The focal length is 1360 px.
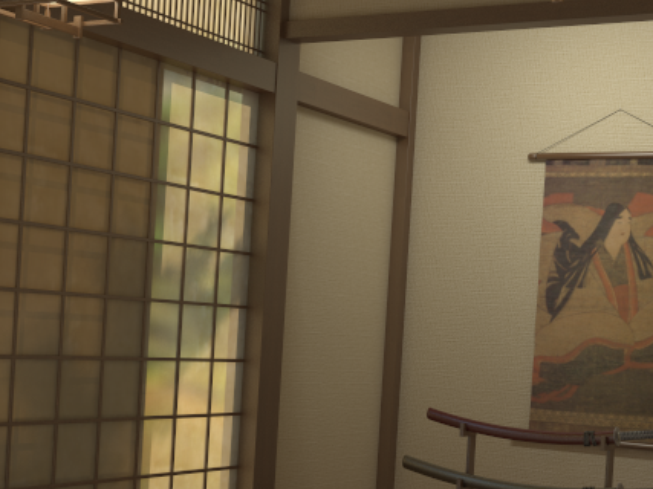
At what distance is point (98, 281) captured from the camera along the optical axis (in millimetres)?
5430

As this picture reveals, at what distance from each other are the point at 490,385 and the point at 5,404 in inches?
121

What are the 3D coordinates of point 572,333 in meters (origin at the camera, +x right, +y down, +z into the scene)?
(1.28, 0.46, 7.01)

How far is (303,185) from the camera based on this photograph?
6727 millimetres

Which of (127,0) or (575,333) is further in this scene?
(575,333)

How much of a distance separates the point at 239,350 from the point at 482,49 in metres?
2.28

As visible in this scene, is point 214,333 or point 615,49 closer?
point 214,333

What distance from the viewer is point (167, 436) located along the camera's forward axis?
230 inches

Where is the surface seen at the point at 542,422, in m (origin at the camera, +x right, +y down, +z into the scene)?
(1.13, 0.93, 7.05)

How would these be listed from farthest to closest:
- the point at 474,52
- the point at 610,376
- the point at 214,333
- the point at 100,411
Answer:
1. the point at 474,52
2. the point at 610,376
3. the point at 214,333
4. the point at 100,411

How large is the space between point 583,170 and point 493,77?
29.4 inches

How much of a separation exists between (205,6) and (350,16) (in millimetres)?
686

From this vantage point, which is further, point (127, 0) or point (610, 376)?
point (610, 376)

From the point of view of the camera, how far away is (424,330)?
7.46m

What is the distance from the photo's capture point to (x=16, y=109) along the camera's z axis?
502 centimetres

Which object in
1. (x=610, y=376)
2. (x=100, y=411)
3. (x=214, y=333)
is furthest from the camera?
(x=610, y=376)

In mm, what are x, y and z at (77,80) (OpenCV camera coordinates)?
(-963, -631, 5298)

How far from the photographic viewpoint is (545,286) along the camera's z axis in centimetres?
711

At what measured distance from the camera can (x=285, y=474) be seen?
663 centimetres

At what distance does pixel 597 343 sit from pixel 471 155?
1.25 meters

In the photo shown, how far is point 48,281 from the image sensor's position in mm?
5175

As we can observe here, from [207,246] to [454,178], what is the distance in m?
1.90

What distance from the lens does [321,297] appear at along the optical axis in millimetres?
6901
